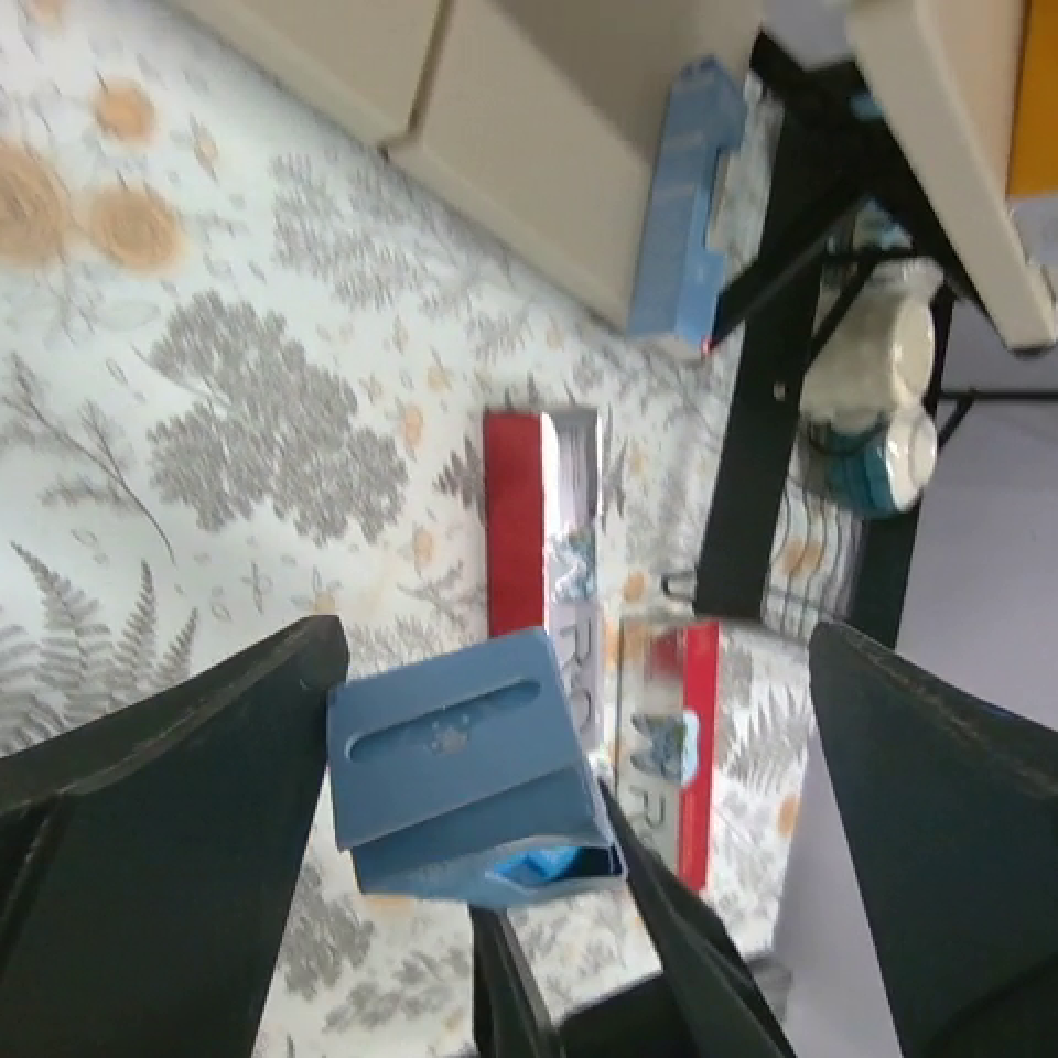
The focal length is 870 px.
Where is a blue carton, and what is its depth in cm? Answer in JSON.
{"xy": [459, 770], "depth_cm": 13.0}
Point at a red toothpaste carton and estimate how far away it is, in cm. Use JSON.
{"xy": [666, 739], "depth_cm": 54.3}
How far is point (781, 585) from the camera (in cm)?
72.9
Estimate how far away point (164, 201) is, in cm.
30.9
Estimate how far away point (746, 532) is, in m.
0.552
